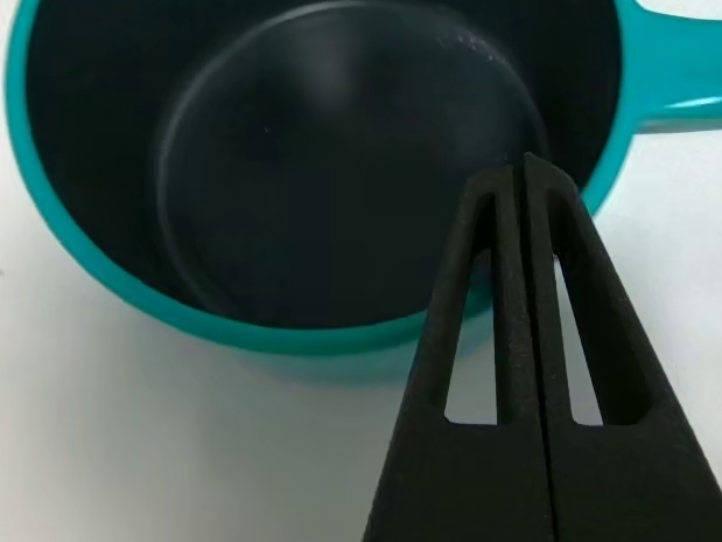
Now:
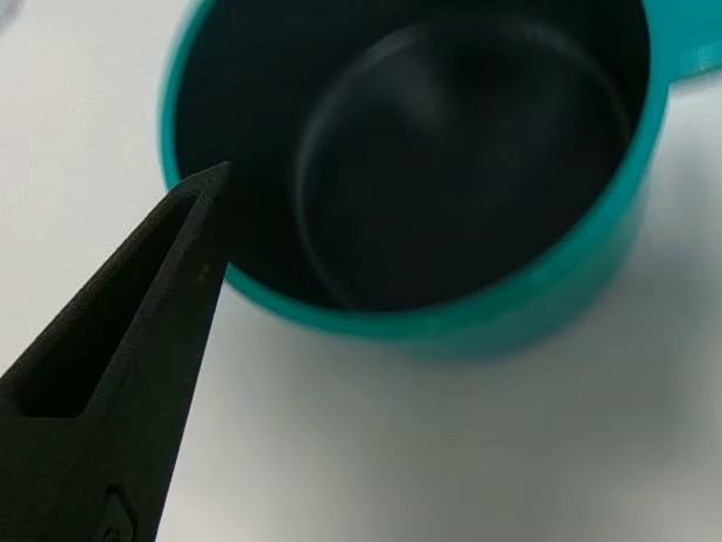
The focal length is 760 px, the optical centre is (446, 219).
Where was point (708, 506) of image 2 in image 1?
out of view
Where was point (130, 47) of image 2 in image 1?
out of view
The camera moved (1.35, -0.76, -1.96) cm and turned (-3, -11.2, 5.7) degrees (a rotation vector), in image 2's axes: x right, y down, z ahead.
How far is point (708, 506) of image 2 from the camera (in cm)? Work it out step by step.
In image 1: out of view, so can't triangulate
Depth by eye ≈ 18.3 cm
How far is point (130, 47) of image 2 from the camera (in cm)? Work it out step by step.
In image 1: out of view, so can't triangulate
Depth by eye ≈ 27.5 cm
